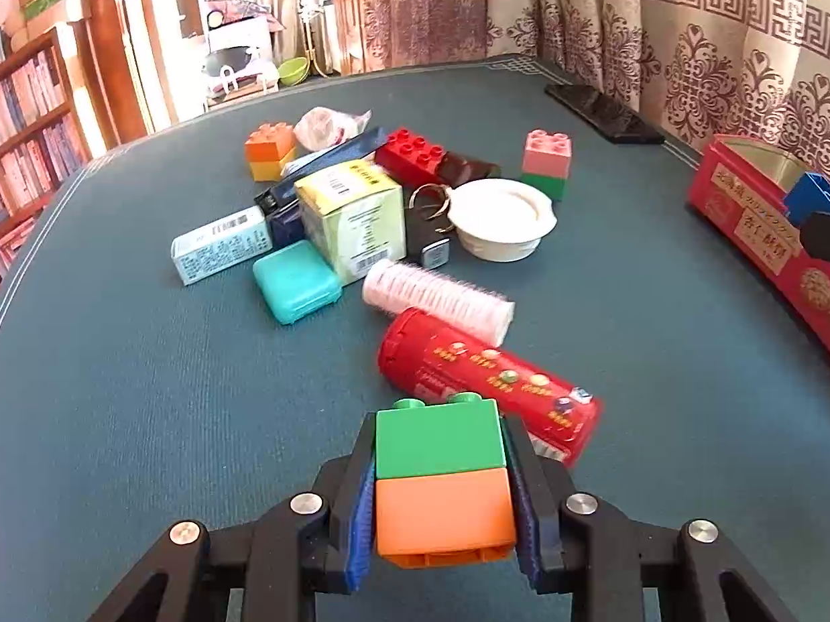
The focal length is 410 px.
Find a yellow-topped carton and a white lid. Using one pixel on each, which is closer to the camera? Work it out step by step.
Yellow-topped carton: pixel (350, 204), depth ≈ 19.7 cm
White lid: pixel (492, 210), depth ≈ 24.4 cm
Depths: 19.7 < 24.4
Closer: yellow-topped carton
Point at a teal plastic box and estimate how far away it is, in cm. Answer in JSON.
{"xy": [295, 279], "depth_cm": 21.1}
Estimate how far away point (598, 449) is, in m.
0.161
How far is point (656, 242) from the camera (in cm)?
25.6
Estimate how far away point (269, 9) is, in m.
3.351
